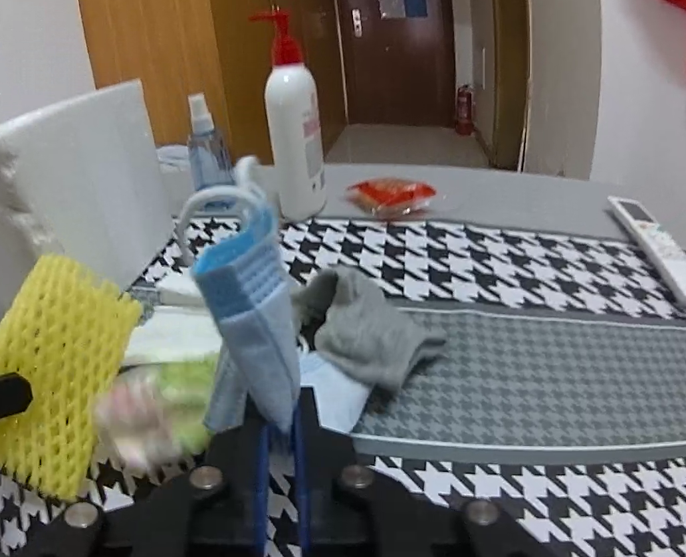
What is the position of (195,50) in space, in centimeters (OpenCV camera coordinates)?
(-47.3, -79.0, 117.3)

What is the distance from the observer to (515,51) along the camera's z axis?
2.082 m

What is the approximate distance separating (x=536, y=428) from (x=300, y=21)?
2.473 meters

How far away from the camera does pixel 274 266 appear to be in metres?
0.092

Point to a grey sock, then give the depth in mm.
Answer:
(365, 332), 204 mm

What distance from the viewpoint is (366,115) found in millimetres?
3520

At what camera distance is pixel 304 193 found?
1.175ft

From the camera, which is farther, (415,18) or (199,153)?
(415,18)

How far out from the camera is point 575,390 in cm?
19.7

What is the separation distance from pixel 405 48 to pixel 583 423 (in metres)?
3.612

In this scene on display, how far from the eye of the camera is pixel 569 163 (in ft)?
4.151

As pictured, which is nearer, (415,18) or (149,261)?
(149,261)

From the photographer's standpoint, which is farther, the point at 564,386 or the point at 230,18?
the point at 230,18

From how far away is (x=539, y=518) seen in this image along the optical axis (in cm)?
14.0

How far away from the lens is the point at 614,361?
0.211 metres

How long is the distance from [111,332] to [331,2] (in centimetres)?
357.3

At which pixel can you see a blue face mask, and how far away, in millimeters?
[252, 319], 89 millimeters

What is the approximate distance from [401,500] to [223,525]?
0.036 m

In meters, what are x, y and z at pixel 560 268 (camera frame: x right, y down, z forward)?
(0.176, -0.009, 0.296)
